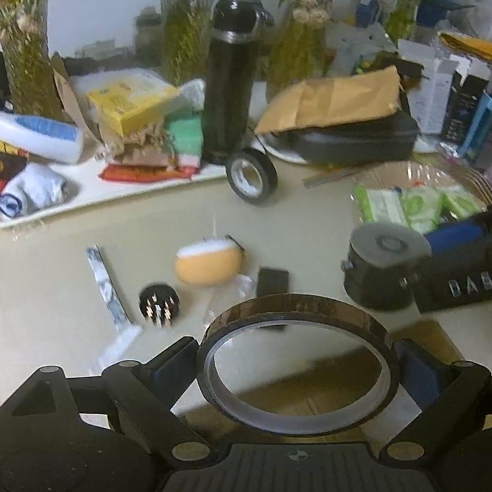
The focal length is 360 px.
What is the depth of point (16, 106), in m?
0.399
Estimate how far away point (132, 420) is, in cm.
6.8
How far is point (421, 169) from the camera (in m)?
0.551
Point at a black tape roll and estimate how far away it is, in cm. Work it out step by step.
Location: (274, 309)
Opposite edges: (197, 365), (398, 365)
Span in the image = 398 − 197 = 201 px
True span ≈ 7.4 cm
Distance = focal length × true span / span in the image = 360 × 7.4 / 201 = 13.3 cm
